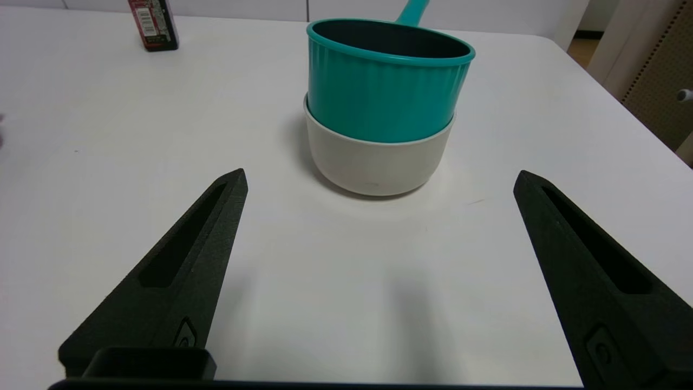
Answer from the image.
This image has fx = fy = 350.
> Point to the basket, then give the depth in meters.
This photo doesn't show any basket.
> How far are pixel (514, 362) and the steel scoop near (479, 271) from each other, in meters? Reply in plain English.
This image doesn't seem to have a steel scoop in it.
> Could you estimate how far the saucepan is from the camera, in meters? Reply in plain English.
0.200 metres, roughly.
